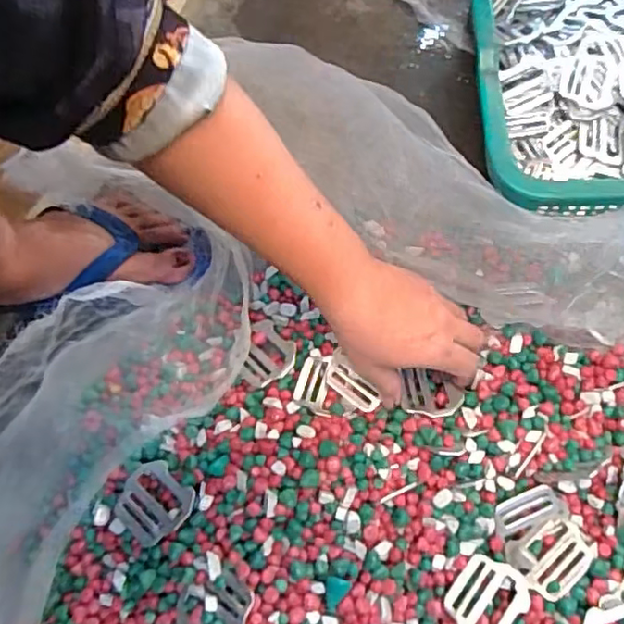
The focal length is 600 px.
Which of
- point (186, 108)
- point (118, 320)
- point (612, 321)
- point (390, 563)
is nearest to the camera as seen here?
point (186, 108)

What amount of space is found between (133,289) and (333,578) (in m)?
0.27

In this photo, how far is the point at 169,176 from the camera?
345 mm

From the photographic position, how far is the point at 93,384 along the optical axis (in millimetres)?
523

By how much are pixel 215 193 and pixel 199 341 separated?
0.677ft

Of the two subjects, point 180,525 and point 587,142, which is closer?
point 180,525

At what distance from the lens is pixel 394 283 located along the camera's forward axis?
1.305 ft

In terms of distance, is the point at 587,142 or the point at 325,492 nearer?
the point at 325,492

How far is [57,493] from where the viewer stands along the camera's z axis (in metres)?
0.50

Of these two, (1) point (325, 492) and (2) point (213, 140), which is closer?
(2) point (213, 140)

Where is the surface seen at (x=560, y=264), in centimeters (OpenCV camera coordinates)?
(22.1, -4.2, 51.7)

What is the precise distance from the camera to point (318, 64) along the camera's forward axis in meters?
0.50

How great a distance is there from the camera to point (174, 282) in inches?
20.75

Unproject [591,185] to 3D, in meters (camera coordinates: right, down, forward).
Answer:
(0.207, -0.094, 0.428)

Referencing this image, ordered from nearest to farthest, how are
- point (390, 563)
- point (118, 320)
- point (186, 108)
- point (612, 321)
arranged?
point (186, 108)
point (390, 563)
point (612, 321)
point (118, 320)

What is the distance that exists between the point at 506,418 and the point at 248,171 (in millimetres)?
266

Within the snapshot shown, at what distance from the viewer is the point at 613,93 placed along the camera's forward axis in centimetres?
52.8

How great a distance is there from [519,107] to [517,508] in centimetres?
35.4

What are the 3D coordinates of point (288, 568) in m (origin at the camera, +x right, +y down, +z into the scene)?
(-0.015, 0.172, 0.409)

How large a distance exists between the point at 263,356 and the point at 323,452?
11.1 centimetres

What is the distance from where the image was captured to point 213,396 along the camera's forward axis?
492 millimetres

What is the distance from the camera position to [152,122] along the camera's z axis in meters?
0.32

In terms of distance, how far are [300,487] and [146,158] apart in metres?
0.24
